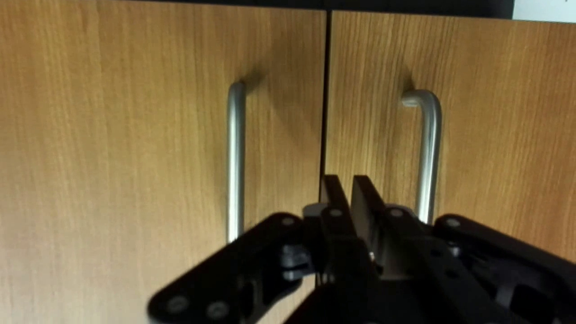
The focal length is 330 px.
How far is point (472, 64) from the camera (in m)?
0.207
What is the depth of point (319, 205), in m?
0.144
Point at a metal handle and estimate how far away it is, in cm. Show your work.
Pixel: (416, 98)
Opposite edges: (419, 89), (433, 202)
Span in pixels = sqrt((433 - 419)^2 + (202 - 89)^2) = 114 px
True span: about 6.3 cm
Depth = focal length * true span / span in pixels = 330 * 6.3 / 114 = 18.2 cm
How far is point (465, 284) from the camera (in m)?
0.082
